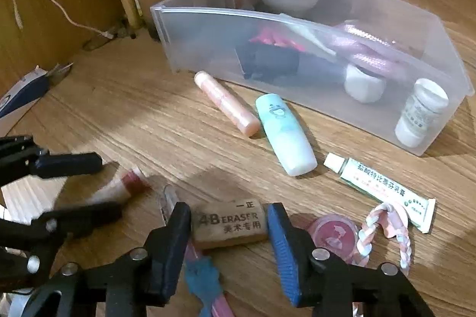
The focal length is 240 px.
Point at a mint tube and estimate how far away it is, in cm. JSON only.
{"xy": [285, 135], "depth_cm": 15.0}
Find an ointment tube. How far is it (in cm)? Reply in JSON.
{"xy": [381, 192], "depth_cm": 11.8}
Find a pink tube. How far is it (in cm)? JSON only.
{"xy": [224, 103], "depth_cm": 18.0}
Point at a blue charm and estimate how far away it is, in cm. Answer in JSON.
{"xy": [205, 284], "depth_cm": 10.4}
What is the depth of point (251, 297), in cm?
10.6
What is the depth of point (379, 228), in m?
0.115
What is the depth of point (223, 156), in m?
0.163
